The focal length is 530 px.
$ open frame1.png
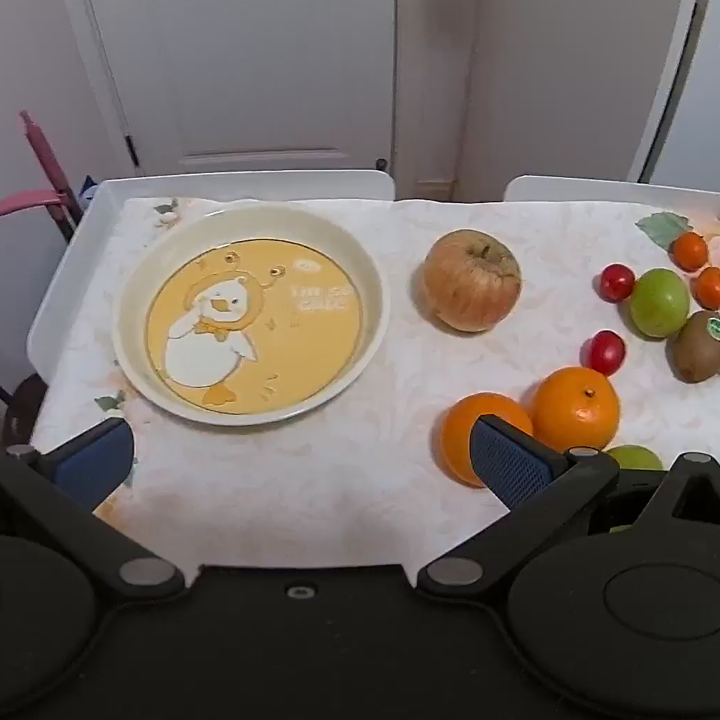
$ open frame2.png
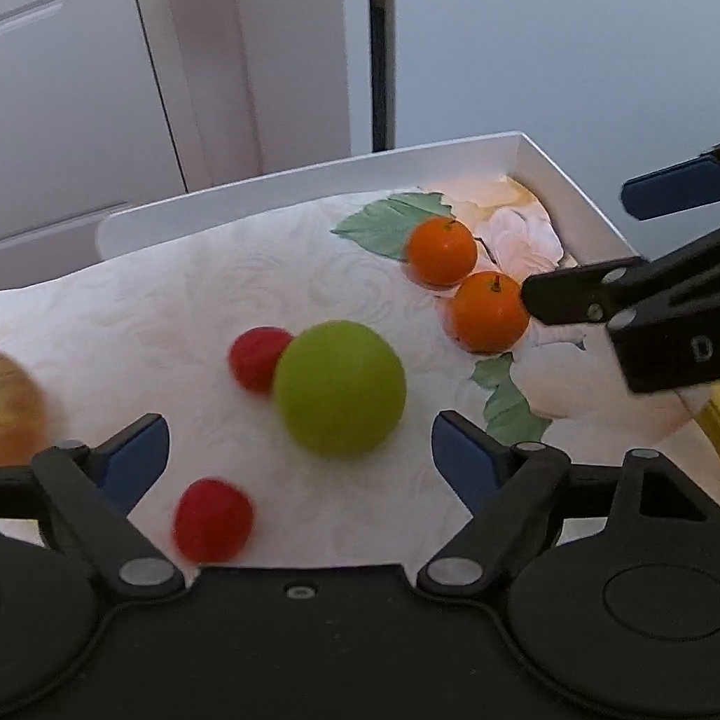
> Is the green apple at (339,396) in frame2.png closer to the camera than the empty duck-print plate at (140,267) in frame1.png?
yes
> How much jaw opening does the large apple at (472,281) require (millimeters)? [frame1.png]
71 millimetres
